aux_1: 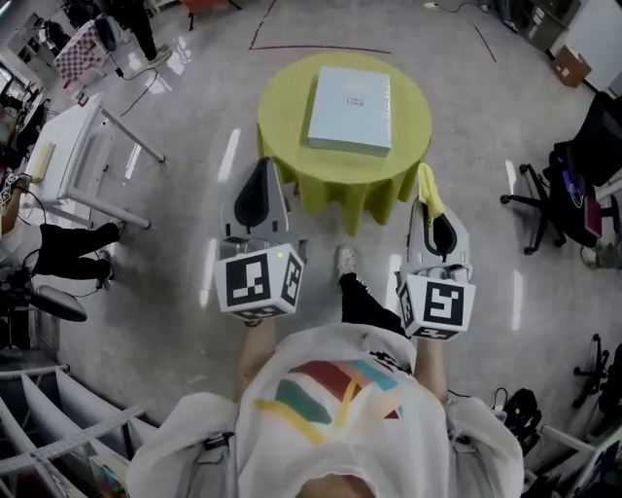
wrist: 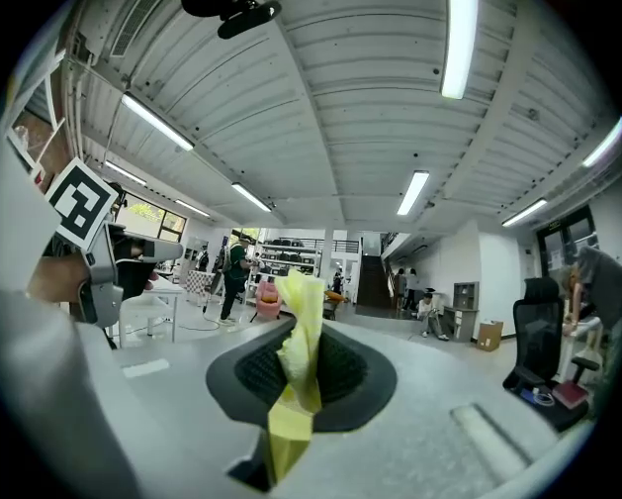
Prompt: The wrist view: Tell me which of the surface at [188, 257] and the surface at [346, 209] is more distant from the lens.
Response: The surface at [188, 257] is further away.

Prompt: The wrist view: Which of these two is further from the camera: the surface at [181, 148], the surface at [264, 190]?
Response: It would be the surface at [264, 190].

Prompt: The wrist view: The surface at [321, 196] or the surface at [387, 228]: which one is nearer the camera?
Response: The surface at [321, 196] is nearer.

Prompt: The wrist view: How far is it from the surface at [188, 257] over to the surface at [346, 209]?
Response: approx 18.1 feet

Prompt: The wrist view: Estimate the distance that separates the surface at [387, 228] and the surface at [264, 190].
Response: Close to 10.9 feet.

